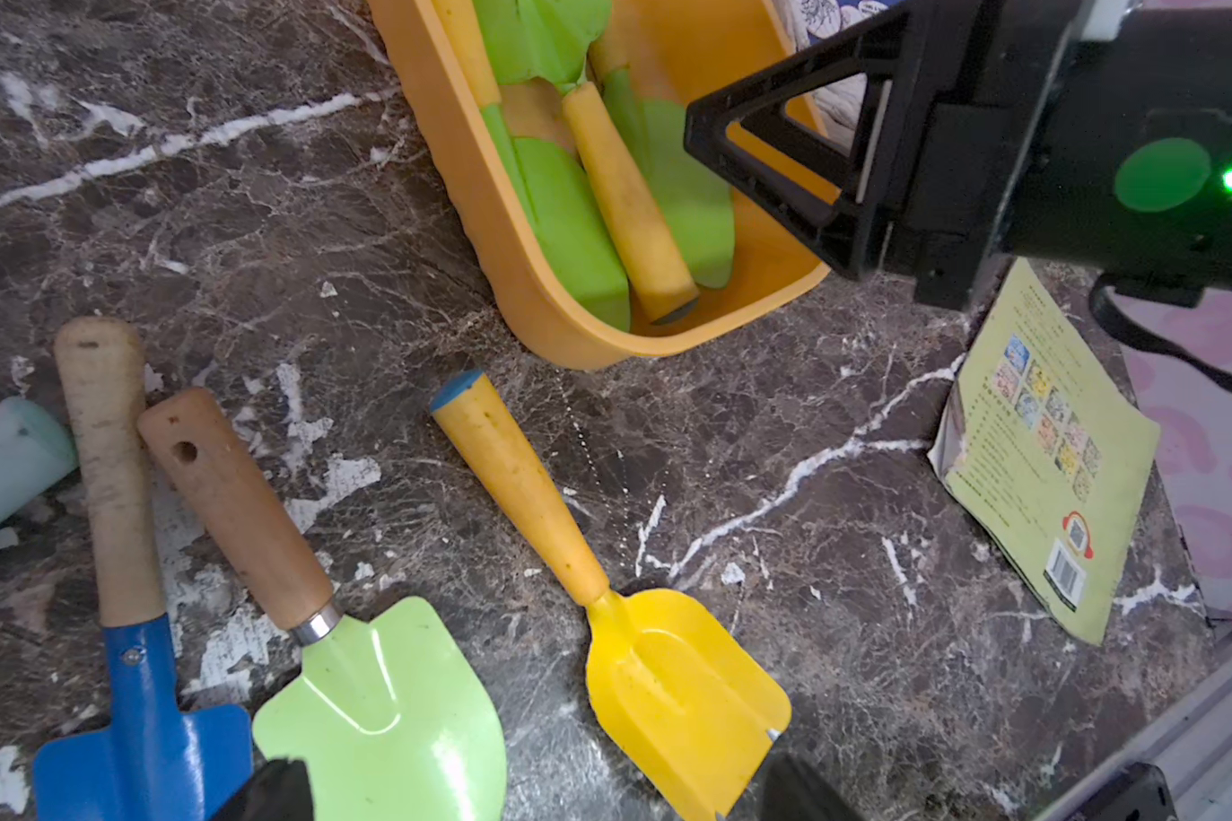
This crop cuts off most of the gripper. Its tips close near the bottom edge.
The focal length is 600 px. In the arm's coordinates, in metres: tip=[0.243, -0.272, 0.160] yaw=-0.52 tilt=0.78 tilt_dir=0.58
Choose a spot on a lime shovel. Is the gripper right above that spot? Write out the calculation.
Lime shovel: at (381, 731)
Going straight down, the gripper lands at: (375, 673)
Error right in the image: about 0.004 m
Error up in the image: about -0.019 m
Image right, in the arm's axes = (cos(yaw), sin(yaw)) = (cos(-0.52), sin(-0.52)) = (0.868, -0.497)
Image up, in the arm's axes = (-sin(yaw), cos(yaw)) = (0.497, 0.868)
Move = error right * image right + error up * image up = 0.004 * (0.868, -0.497) + (-0.019) * (0.497, 0.868) = (-0.006, -0.018) m
Goal = tip + move = (0.243, -0.272) + (-0.006, -0.018) = (0.237, -0.290) m
Length of the move = sqrt((-0.006)^2 + (-0.018)^2) = 0.019 m
Lined up (within 0.02 m)? 0.019 < 0.02, so yes
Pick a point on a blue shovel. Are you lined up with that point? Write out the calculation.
Blue shovel: at (130, 754)
Going straight down, the gripper lands at: (375, 673)
Error right in the image: about -0.075 m
Error up in the image: about -0.019 m
Image right, in the arm's axes = (cos(yaw), sin(yaw)) = (cos(-0.52), sin(-0.52)) = (0.868, -0.497)
Image up, in the arm's axes = (-sin(yaw), cos(yaw)) = (0.497, 0.868)
Move = error right * image right + error up * image up = -0.075 * (0.868, -0.497) + (-0.019) * (0.497, 0.868) = (-0.075, 0.021) m
Goal = tip + move = (0.243, -0.272) + (-0.075, 0.021) = (0.168, -0.251) m
Length of the move = sqrt((-0.075)^2 + 0.021^2) = 0.078 m
Lined up (within 0.02 m)? 0.078 >= 0.02, so no
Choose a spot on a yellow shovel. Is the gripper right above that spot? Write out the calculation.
Yellow shovel: at (561, 538)
Going straight down, the gripper lands at: (375, 673)
Error right in the image: about 0.069 m
Error up in the image: about 0.046 m
Image right, in the arm's axes = (cos(yaw), sin(yaw)) = (cos(-0.52), sin(-0.52)) = (0.868, -0.497)
Image up, in the arm's axes = (-sin(yaw), cos(yaw)) = (0.497, 0.868)
Move = error right * image right + error up * image up = 0.069 * (0.868, -0.497) + 0.046 * (0.497, 0.868) = (0.083, 0.006) m
Goal = tip + move = (0.243, -0.272) + (0.083, 0.006) = (0.326, -0.266) m
Length of the move = sqrt(0.083^2 + 0.006^2) = 0.083 m
Lined up (within 0.02 m)? 0.083 >= 0.02, so no
